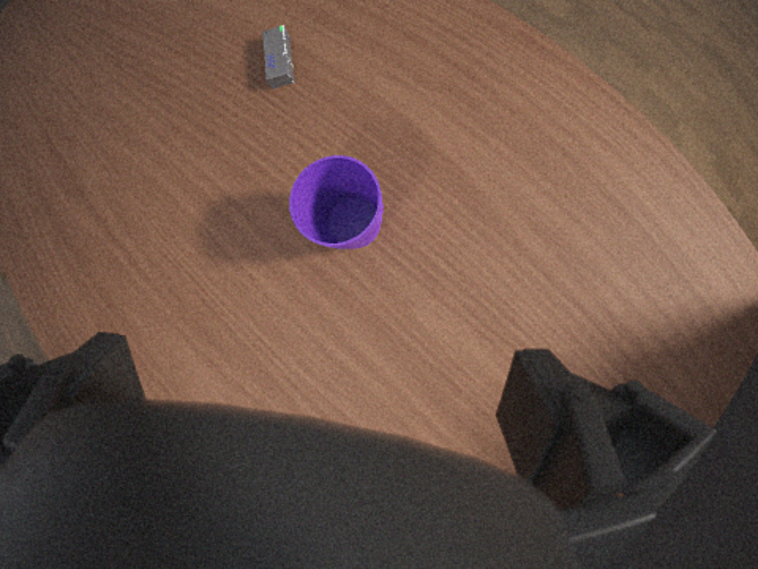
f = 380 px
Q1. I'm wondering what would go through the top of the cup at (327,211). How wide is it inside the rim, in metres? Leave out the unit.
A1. 0.063

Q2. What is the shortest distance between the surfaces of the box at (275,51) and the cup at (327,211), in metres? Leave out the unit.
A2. 0.142

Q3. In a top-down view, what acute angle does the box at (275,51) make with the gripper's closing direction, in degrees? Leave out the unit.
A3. 79

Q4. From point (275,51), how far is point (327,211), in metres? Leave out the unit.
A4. 0.191

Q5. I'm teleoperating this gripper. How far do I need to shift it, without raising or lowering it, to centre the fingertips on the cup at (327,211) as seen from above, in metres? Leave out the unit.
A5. 0.096

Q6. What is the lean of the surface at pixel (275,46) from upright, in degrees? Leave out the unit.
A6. 90

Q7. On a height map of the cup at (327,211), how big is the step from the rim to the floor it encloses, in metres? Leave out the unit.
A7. 0.081

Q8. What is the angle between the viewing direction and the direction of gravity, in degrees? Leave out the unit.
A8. 6

